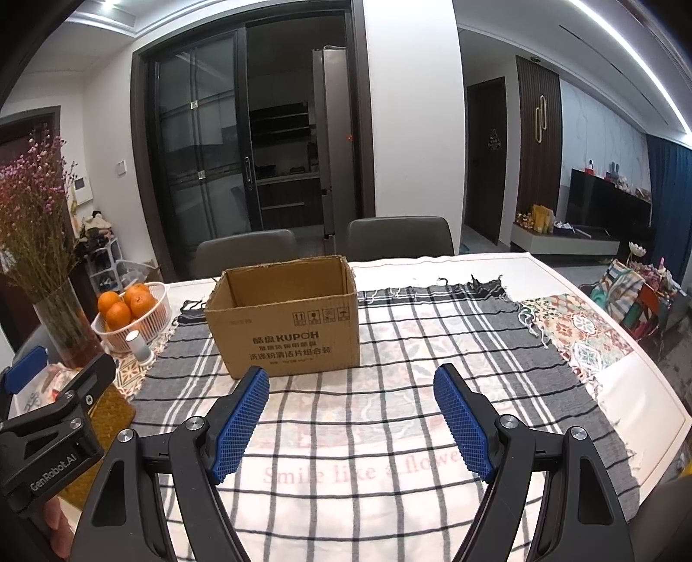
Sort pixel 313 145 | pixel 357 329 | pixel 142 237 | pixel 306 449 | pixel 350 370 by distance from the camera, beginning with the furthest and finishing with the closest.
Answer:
pixel 313 145, pixel 142 237, pixel 350 370, pixel 357 329, pixel 306 449

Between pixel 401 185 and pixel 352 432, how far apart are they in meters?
1.466

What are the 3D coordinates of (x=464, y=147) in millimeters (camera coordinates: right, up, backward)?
(719, 947, -1370)

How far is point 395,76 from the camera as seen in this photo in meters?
1.123

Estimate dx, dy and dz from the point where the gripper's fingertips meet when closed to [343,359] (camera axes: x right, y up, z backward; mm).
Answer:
(-13, -66, -308)

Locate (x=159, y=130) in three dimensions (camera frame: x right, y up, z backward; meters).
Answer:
(-1.283, 1.130, -1.180)

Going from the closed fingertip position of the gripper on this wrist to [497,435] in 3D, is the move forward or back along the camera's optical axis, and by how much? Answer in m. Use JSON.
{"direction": "back", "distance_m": 0.061}

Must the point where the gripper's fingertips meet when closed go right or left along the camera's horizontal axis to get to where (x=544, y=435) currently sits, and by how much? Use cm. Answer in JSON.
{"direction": "right", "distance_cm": 6.6}

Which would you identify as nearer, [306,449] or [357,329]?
[306,449]

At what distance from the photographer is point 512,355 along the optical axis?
437 millimetres

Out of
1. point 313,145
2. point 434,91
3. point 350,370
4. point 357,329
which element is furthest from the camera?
point 313,145

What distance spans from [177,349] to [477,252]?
114.67 inches

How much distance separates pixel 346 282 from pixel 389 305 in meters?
0.162

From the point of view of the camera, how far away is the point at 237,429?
3.11 inches

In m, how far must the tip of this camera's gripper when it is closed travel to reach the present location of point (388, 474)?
0.248

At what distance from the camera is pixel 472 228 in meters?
3.439

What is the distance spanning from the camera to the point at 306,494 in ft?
0.863

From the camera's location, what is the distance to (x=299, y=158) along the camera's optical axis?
10.931 feet

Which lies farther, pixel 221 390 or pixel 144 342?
pixel 144 342

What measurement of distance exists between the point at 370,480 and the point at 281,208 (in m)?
3.505

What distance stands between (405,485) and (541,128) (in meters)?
3.135

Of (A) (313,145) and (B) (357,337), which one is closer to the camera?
(B) (357,337)

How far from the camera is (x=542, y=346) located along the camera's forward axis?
440 mm

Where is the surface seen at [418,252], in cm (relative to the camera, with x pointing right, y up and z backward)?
(23.1, 15.5, -87.6)

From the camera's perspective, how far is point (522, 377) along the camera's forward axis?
389 mm

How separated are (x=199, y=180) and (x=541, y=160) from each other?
10.460 ft

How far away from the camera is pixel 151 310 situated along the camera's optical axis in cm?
51.2
